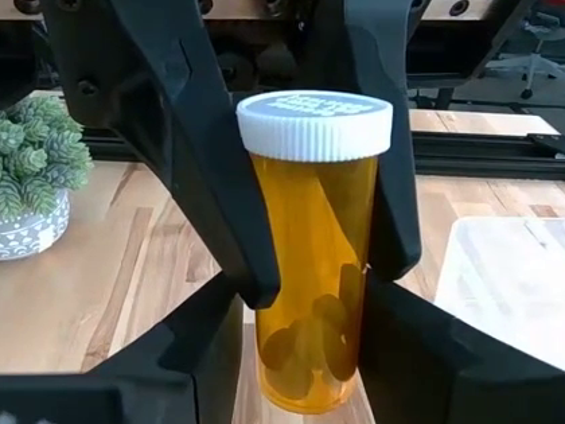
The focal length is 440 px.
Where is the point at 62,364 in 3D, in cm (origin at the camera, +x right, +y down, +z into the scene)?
(-14.5, 10.0, 28.0)

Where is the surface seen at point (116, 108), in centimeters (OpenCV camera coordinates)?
(-3.3, -2.1, 8.4)

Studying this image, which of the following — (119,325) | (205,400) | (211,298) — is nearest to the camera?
(205,400)

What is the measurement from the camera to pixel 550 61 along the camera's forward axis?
3189 millimetres

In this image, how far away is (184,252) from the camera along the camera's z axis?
0.373 meters

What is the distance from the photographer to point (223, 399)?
7.8 centimetres

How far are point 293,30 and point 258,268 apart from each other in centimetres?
5.7

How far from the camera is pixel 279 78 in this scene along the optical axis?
0.352 feet

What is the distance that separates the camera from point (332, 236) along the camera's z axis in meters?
0.078

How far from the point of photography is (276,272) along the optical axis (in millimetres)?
76

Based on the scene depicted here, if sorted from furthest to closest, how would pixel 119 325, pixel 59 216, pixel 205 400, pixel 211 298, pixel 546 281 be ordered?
pixel 546 281 → pixel 59 216 → pixel 119 325 → pixel 211 298 → pixel 205 400

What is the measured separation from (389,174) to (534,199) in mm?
477

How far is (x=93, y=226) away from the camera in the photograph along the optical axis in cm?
38.8

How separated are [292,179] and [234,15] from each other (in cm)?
4.4

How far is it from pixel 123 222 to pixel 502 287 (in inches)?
13.26

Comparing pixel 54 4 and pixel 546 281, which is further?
pixel 546 281

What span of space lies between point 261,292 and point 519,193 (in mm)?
498

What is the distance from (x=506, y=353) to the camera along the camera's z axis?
0.064 meters

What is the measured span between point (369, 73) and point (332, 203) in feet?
0.080

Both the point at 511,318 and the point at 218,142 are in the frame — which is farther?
the point at 511,318

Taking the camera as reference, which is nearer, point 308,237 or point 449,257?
point 308,237

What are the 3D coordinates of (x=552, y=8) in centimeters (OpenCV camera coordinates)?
(116.3, -87.9, 191.0)

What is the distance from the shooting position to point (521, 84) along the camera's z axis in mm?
3186
